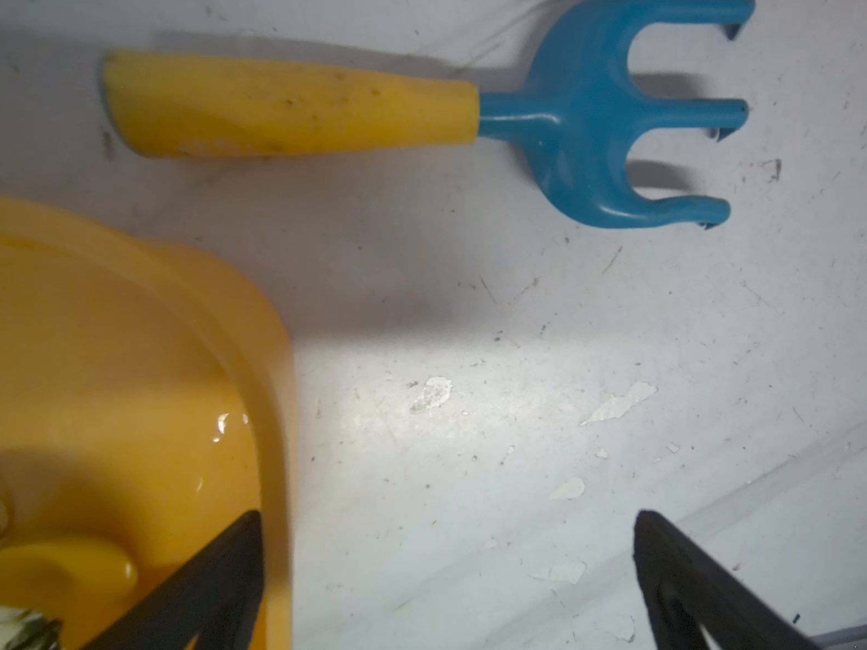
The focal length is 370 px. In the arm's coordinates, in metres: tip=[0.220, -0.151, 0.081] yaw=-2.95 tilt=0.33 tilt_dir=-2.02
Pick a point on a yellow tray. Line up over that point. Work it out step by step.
Yellow tray: pixel (108, 338)
Going straight down, the gripper lands at: (429, 417)
Offset right in the image ≈ -0.108 m
Offset up in the image ≈ 0.039 m
Image right, in the arm's axes = (cos(yaw), sin(yaw)) = (cos(-2.95), sin(-2.95)) = (-0.982, -0.190)
Image up, in the arm's axes = (-sin(yaw), cos(yaw)) = (0.190, -0.982)
Move = offset right * image right + offset up * image up = -0.108 * (-0.982, -0.190) + 0.039 * (0.190, -0.982) = (0.113, -0.018) m
New position = tip + move = (0.220, -0.151) + (0.113, -0.018) = (0.333, -0.169) m
Length of the move = sqrt(0.113^2 + (-0.018)^2) = 0.114 m
Lined up to begin with (within 0.02 m)? 0.114 >= 0.02, so no
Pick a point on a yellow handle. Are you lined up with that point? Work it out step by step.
Yellow handle: pixel (301, 104)
Going straight down, the gripper lands at: (429, 417)
Offset right in the image ≈ -0.037 m
Offset up in the image ≈ 0.103 m
Image right, in the arm's axes = (cos(yaw), sin(yaw)) = (cos(-2.95), sin(-2.95)) = (-0.982, -0.190)
Image up, in the arm's axes = (-sin(yaw), cos(yaw)) = (0.190, -0.982)
Move = offset right * image right + offset up * image up = -0.037 * (-0.982, -0.190) + 0.103 * (0.190, -0.982) = (0.056, -0.094) m
New position = tip + move = (0.220, -0.151) + (0.056, -0.094) = (0.276, -0.245) m
Length of the move = sqrt(0.056^2 + (-0.094)^2) = 0.109 m
Lined up (within 0.02 m)? 0.109 >= 0.02, so no
